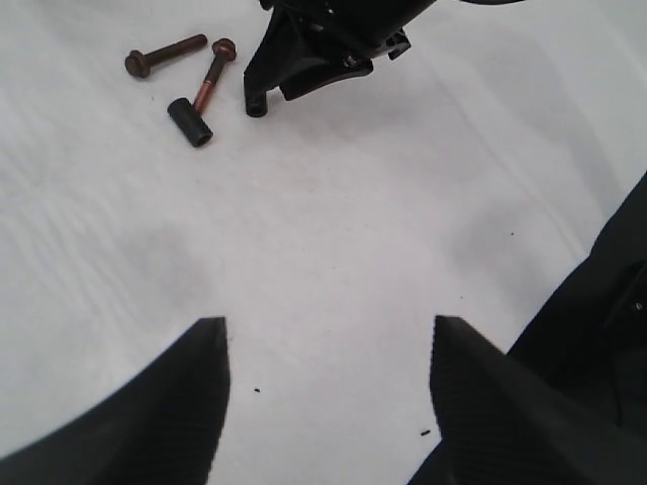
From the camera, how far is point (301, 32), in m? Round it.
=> Approximately 0.30 m
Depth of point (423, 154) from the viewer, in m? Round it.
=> Approximately 0.48 m
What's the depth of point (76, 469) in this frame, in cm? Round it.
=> Approximately 6 cm
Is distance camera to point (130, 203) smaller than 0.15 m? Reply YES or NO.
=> NO
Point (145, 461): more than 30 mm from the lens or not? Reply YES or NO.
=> YES
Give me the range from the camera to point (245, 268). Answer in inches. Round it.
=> Approximately 14 in
